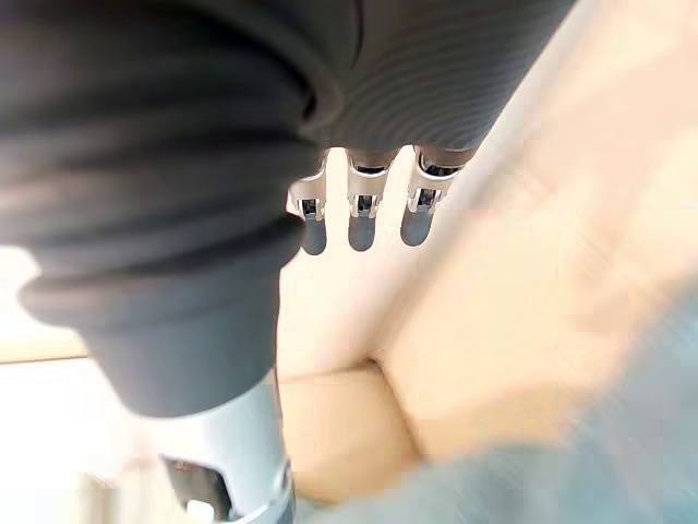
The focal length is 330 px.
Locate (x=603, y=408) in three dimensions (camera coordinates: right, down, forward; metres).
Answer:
(0.129, 0.066, 0.161)

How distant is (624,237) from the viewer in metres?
0.15

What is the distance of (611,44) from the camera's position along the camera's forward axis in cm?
14.0

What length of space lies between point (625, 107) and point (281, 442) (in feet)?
0.61

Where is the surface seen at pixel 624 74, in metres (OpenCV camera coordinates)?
(0.121, -0.086, 0.139)

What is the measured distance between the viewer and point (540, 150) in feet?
0.58

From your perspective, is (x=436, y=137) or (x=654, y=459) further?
(x=654, y=459)

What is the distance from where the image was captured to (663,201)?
0.433 feet

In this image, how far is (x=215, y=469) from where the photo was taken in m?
0.06

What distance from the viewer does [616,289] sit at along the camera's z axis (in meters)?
0.15

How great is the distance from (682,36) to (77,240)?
199 millimetres

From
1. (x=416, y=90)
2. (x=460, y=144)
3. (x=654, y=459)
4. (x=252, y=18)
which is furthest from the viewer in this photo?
(x=654, y=459)

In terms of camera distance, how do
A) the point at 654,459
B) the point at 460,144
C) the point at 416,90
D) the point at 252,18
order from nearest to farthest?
the point at 252,18 < the point at 416,90 < the point at 460,144 < the point at 654,459

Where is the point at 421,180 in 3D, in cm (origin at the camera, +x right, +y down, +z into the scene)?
(3.2, -3.7, 12.9)

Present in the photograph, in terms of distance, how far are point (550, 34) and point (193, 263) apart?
0.08 m

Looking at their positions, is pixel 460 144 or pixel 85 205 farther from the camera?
pixel 460 144

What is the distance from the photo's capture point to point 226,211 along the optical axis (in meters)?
0.05

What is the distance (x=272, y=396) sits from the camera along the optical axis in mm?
70

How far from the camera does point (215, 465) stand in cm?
6.4

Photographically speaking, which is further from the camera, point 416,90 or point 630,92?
point 630,92

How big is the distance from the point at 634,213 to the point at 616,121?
0.04 meters

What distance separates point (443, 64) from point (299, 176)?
0.03 meters
